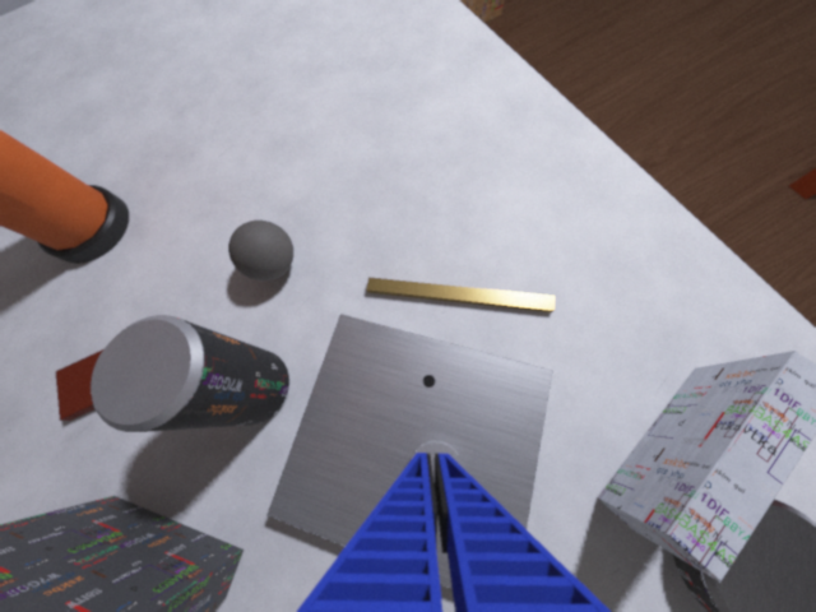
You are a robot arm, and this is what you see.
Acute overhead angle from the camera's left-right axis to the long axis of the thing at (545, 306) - 8 degrees
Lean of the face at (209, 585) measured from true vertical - 0 degrees
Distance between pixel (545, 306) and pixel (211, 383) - 26 centimeters
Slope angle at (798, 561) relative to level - 0 degrees
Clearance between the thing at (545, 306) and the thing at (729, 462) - 11 centimeters
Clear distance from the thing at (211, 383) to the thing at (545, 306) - 10 centimeters
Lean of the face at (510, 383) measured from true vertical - 90 degrees
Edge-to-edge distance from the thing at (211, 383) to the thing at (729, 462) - 26 centimeters
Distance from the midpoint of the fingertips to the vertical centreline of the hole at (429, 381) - 5 centimeters
